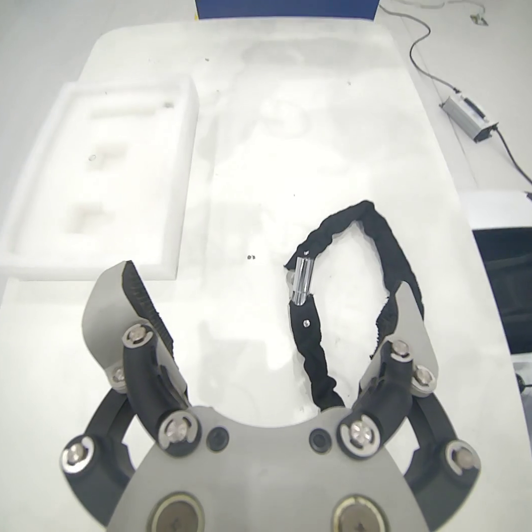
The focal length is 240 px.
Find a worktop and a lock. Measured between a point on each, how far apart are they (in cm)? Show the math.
Worktop: pixel (324, 131), depth: about 36.1 cm
Lock: pixel (303, 277), depth: about 24.5 cm
Difference across the image: about 22.5 cm
Depth difference = 36.1 - 24.5 = 11.6 cm
Straight-line distance = sqrt(difference across the image^2 + depth difference^2) = sqrt(22.5^2 + 11.6^2) = 25.3 cm
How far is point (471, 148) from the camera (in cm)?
115.8
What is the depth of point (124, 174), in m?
0.290
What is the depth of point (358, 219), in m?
0.302
